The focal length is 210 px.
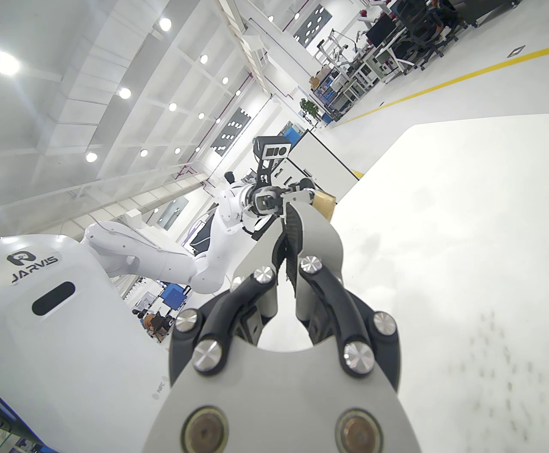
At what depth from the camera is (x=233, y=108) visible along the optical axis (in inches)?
236.00

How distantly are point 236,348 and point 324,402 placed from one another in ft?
0.093

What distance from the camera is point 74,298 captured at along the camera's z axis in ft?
1.002

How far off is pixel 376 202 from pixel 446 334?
1.188 ft

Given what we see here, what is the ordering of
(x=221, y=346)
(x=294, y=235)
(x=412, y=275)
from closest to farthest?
(x=221, y=346)
(x=294, y=235)
(x=412, y=275)

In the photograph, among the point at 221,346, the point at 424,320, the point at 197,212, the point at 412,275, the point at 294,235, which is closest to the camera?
the point at 221,346

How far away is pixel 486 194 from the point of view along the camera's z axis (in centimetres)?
28.5

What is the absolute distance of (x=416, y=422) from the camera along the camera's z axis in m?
0.183

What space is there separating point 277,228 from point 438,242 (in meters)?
0.314

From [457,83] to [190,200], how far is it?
5825 millimetres

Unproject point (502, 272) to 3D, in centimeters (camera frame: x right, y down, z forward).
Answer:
(24.7, 6.4, 20.9)

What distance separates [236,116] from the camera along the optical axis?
6.005 metres

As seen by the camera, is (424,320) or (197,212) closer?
(424,320)

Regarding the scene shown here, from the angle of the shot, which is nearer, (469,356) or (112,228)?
(469,356)

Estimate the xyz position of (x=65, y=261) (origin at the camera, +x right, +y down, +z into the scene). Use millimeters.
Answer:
(-380, 82, 329)

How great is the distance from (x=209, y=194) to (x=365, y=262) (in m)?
5.943

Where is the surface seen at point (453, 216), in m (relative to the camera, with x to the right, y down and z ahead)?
(0.275, 0.003, 0.311)

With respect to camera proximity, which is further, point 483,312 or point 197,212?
point 197,212

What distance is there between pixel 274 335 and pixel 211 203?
5702 mm

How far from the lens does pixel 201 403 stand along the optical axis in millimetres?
48

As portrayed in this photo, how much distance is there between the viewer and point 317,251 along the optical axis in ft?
0.316

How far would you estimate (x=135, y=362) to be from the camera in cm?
33.5

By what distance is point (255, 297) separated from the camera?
0.253 ft
